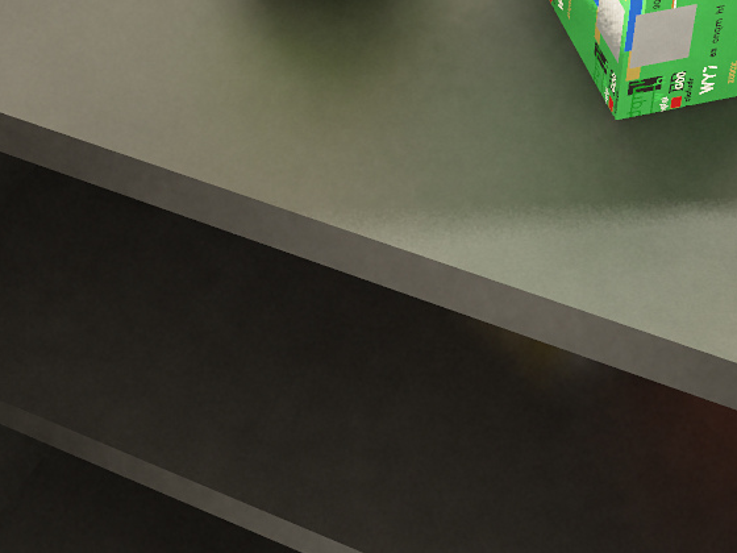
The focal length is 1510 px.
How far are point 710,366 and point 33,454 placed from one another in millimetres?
455

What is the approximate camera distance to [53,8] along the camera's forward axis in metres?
0.483

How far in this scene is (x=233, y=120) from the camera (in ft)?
1.457

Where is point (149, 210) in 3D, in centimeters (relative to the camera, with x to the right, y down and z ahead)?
(-9.5, -2.9, 65.1)

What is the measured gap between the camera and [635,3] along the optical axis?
40.8cm

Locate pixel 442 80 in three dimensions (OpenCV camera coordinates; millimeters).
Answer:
(22, -59, 453)

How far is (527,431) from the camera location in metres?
0.566

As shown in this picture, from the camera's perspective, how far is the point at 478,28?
0.470 meters

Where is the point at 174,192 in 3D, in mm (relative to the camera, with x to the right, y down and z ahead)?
(-56, -24, 437)

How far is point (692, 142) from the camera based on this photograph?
0.432 m

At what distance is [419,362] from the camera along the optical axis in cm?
59.0

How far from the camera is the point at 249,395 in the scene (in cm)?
58.1

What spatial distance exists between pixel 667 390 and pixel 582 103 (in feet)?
0.560

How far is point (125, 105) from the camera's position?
0.450 m
